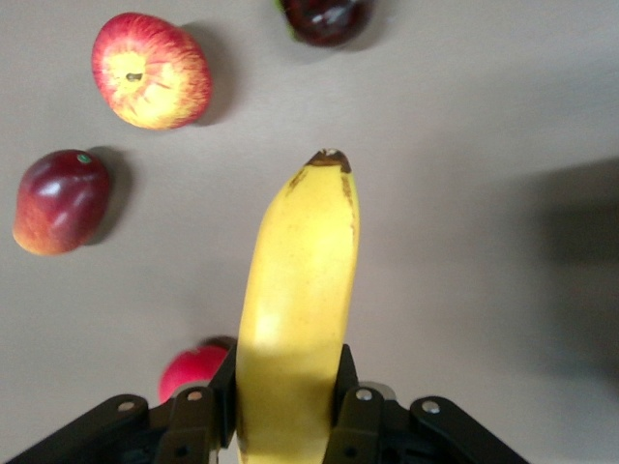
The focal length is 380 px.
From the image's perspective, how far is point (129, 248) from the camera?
364mm

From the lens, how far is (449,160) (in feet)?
0.882

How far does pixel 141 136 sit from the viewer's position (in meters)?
0.323

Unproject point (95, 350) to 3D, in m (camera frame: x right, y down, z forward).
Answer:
(-0.247, 0.130, 0.423)

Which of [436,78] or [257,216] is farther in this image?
[257,216]

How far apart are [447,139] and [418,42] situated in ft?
0.224

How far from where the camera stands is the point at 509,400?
317mm

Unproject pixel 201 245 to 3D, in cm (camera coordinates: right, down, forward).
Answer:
(-10.1, 0.8, 34.2)

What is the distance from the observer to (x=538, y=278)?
27.9 cm

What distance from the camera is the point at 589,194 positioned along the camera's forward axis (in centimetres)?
25.4

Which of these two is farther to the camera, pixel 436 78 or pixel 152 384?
pixel 152 384

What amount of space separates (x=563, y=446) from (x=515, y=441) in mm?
37

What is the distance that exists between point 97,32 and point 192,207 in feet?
0.524

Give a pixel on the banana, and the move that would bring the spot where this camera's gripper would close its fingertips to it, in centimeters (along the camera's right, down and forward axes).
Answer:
[295, 319], offset (0.5, -3.5, -4.3)

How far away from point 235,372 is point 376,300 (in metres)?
0.200

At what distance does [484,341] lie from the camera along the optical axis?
1.003ft

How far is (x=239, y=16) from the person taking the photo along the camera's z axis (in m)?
0.273

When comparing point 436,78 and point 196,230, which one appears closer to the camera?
point 436,78
